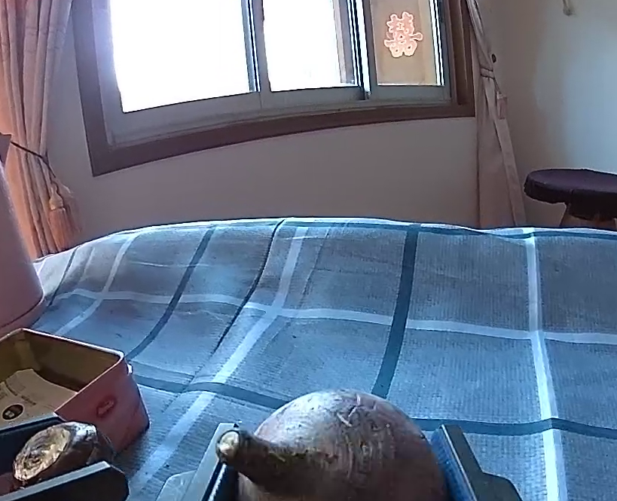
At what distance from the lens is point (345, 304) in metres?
0.364

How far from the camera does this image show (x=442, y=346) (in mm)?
310

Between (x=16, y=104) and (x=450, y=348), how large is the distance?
1.082m

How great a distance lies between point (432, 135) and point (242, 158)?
1.006m

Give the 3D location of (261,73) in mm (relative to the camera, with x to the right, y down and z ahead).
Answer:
(-165, -608, 1498)

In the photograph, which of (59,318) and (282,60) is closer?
(59,318)

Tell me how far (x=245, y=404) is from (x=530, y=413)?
0.171 metres

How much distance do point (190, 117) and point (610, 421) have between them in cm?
138.0

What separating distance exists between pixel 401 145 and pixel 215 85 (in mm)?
850

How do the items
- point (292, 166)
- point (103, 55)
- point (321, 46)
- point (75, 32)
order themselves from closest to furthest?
point (75, 32) → point (103, 55) → point (292, 166) → point (321, 46)

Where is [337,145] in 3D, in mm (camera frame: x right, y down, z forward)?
(106, -396, 1698)

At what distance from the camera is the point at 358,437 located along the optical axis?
0.286ft

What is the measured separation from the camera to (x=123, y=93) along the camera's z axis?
4.089 feet

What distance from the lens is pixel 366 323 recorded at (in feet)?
1.123

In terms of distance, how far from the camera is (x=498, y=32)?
2.119 meters

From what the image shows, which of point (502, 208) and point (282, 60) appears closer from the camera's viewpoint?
point (282, 60)

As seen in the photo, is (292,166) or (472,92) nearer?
(292,166)

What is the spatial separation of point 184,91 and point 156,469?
1363mm

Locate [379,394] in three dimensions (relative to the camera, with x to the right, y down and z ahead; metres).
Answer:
(0.044, 0.088, 0.273)

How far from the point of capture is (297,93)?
161.5 cm

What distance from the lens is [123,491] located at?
0.414ft

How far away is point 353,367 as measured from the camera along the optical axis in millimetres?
304

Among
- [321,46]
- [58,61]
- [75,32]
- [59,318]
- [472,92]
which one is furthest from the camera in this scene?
[472,92]
